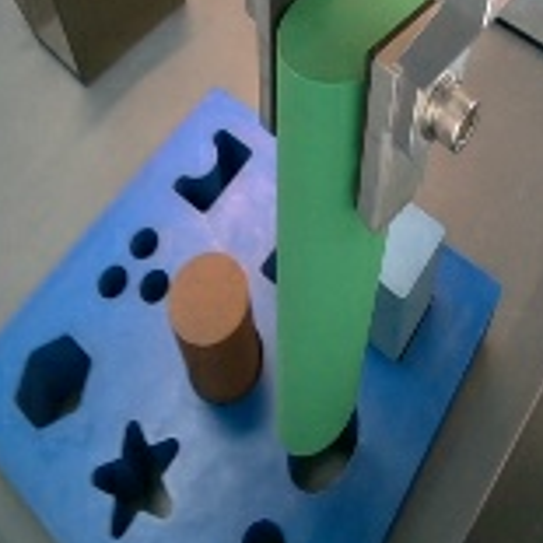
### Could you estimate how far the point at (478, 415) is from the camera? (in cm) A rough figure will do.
34 cm

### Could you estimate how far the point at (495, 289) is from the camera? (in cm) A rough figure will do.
31 cm

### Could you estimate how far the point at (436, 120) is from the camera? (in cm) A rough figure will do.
11 cm

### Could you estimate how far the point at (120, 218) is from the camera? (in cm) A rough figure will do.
36 cm

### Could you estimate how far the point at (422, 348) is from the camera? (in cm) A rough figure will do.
30 cm

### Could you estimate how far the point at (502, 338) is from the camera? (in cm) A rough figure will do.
36 cm

